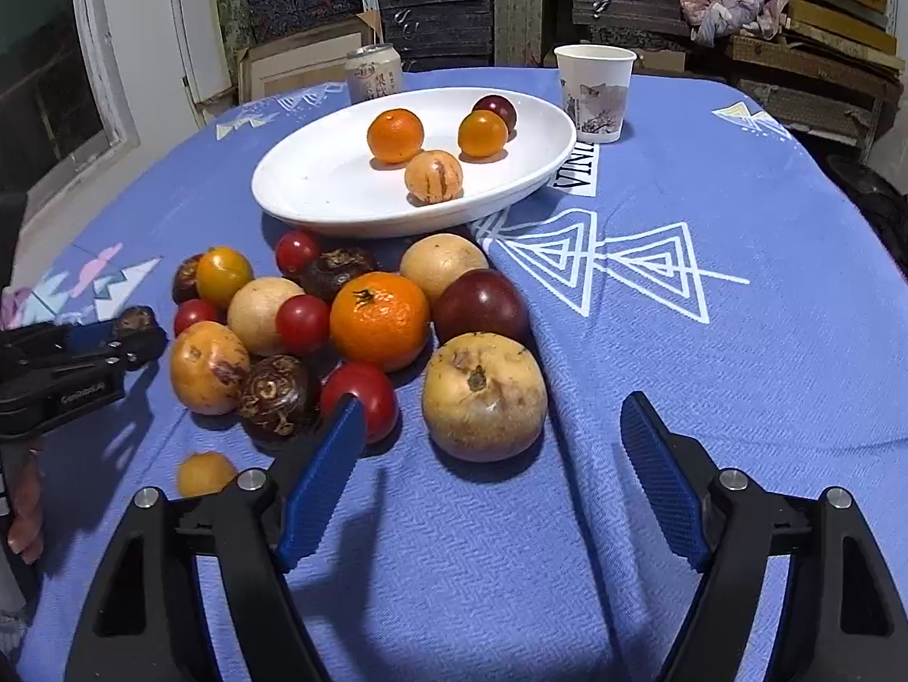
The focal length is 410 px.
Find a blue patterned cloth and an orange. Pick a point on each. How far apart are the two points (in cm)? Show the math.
Blue patterned cloth: pixel (691, 262), depth ~ 21.4 cm
Orange: pixel (381, 313), depth ~ 15.7 cm
Gap in the image plane ~ 16.0 cm
Depth gap = 21.4 - 15.7 = 5.7 cm
Distance = sqrt(gap in the image plane**2 + depth gap**2) = sqrt(16.0**2 + 5.7**2) = 17.0 cm
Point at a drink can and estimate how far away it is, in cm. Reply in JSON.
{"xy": [373, 66], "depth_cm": 36.9}
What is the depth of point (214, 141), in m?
0.470
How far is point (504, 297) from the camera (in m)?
0.160
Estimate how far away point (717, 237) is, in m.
0.230
